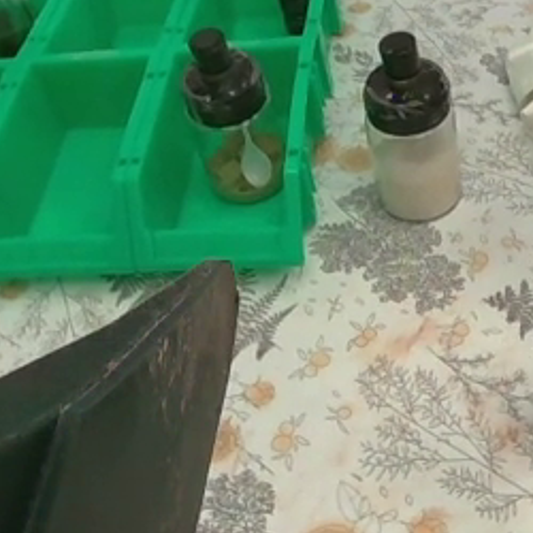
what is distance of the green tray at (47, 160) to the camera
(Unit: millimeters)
688 mm

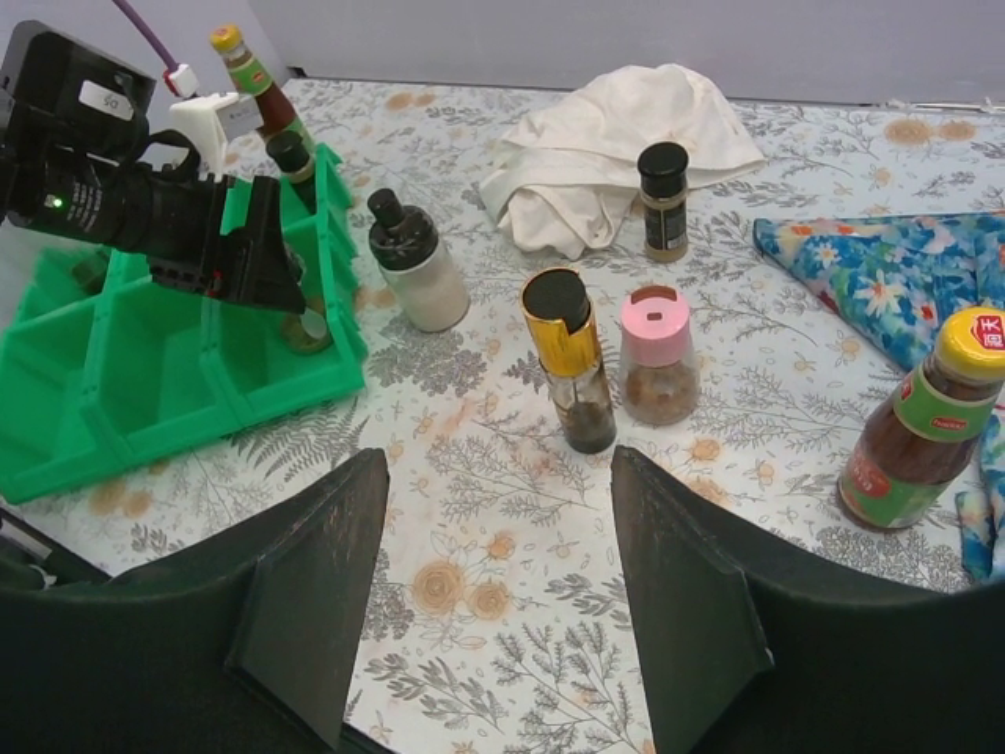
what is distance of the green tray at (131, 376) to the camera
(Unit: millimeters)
601 mm

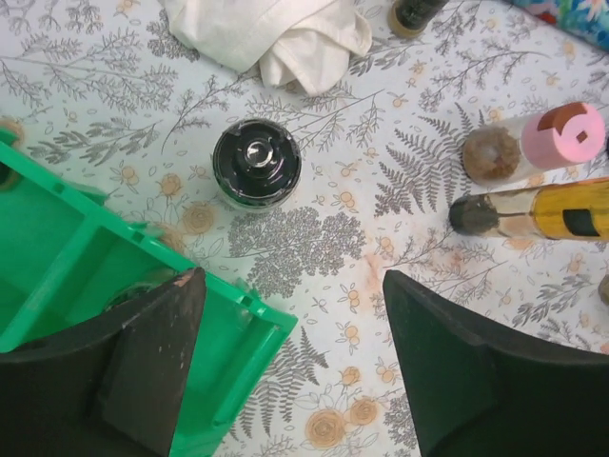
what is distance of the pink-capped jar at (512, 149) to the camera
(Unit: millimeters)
319 mm

